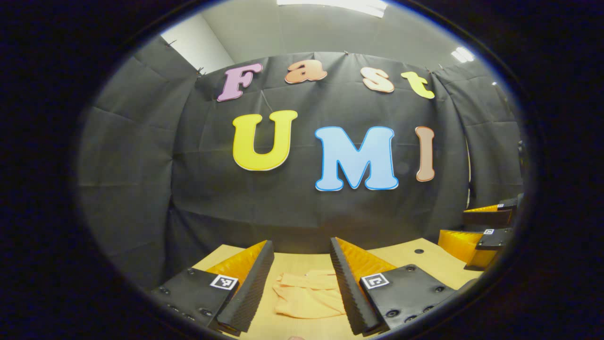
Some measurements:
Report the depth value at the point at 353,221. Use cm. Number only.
64.8
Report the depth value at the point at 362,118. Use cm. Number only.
69.2
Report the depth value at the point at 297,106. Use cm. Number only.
75.7
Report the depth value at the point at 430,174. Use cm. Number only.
58.3
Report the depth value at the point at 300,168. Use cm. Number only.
69.7
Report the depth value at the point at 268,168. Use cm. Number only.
70.9
